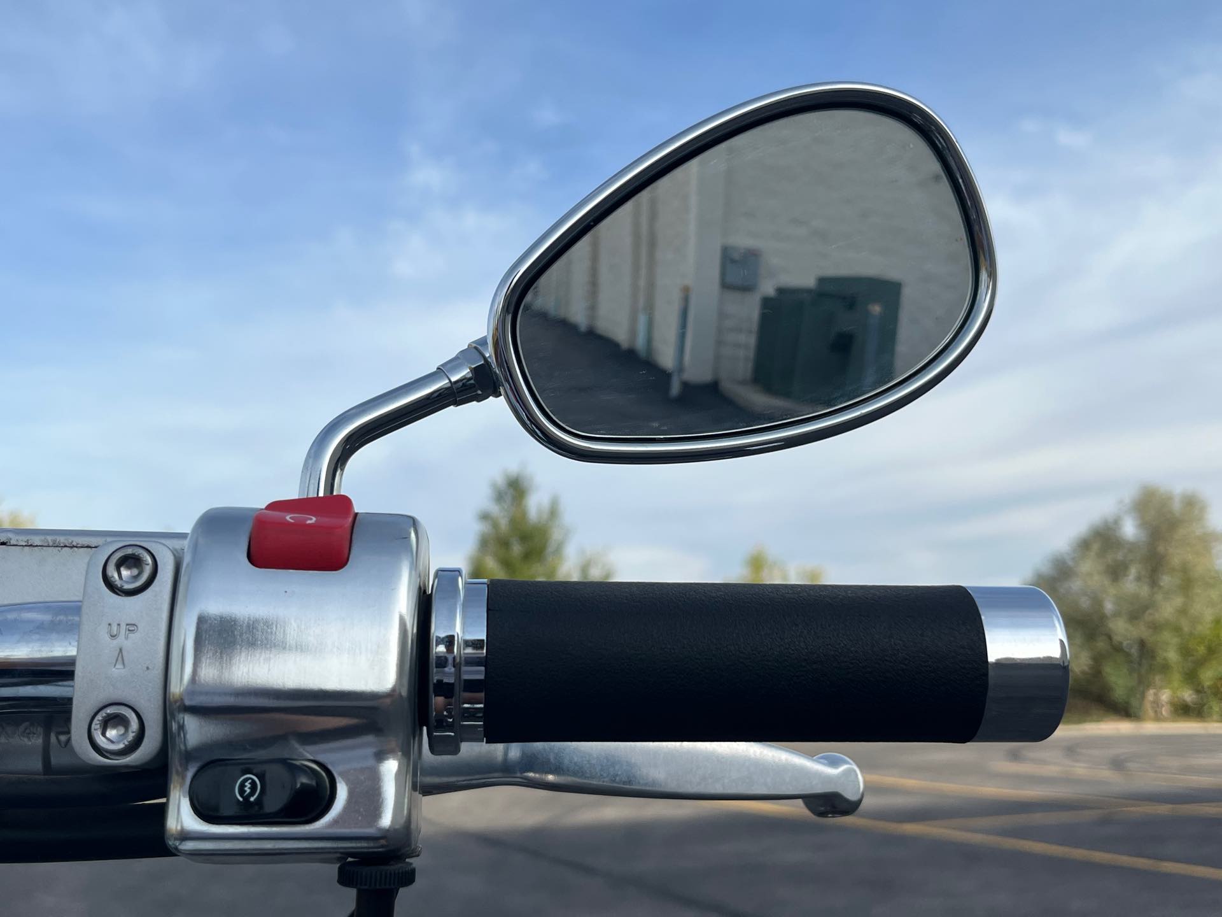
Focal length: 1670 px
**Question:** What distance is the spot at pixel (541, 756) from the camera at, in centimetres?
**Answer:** 46.1 cm

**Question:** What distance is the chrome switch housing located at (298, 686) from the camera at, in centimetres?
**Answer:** 33.8 cm

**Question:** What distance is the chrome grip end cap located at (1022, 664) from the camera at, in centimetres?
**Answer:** 37.0 cm

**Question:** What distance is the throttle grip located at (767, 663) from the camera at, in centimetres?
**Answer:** 37.2 cm

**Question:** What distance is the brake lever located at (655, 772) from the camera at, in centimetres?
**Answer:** 46.7 cm

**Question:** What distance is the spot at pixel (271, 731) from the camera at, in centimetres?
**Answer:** 34.0 cm

